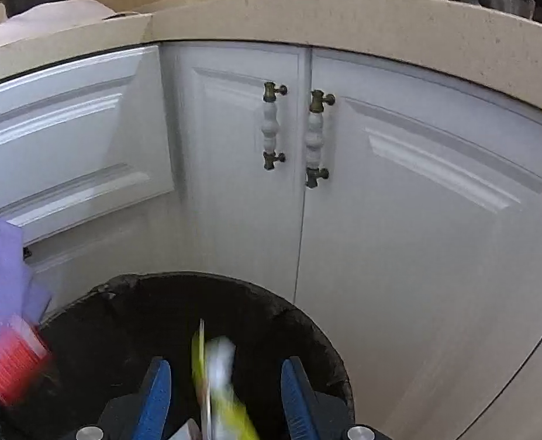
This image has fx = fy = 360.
How far into the scene is the surface at (387, 379), counting from the camera in cm?
=> 44.6
Assess if the surface at (361, 331) is at a larger distance from the camera than the surface at (379, 163). Answer yes or no.
=> Yes.
From the camera's point of view, is the surface at (417, 58) more than 10 cm away? Answer yes or no.
=> Yes.
Can you tell me whether the surface at (129, 109) or the surface at (330, 137) is closer to the camera?
=> surface at (330, 137)
Checking: how far is the surface at (498, 423) from my camera right now in cm?
=> 30.1
How much is the distance from the surface at (498, 423) to the surface at (129, 109) in cm?
=> 74.0
Between the surface at (361, 331) and the surface at (417, 58), what's the distance in cm?
=> 34.9
How far is the surface at (330, 137) from the surface at (387, 379) in cm?
=> 32.7
